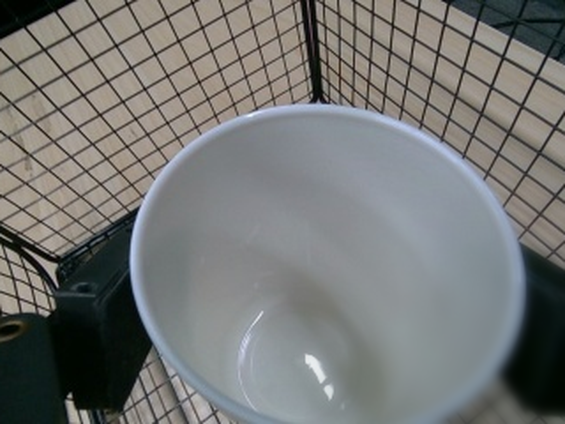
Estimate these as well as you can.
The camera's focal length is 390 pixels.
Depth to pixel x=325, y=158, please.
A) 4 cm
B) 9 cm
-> B)
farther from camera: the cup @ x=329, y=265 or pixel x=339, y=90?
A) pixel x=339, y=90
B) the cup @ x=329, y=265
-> A)
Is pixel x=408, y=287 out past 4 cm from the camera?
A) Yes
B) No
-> A)
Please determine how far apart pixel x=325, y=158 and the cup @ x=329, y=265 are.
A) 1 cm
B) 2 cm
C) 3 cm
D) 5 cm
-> C)
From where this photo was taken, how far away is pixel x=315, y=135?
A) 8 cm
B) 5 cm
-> A)
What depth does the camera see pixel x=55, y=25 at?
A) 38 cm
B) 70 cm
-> A)
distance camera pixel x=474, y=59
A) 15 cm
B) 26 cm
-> B)
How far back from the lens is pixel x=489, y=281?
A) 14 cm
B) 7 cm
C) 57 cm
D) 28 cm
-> B)
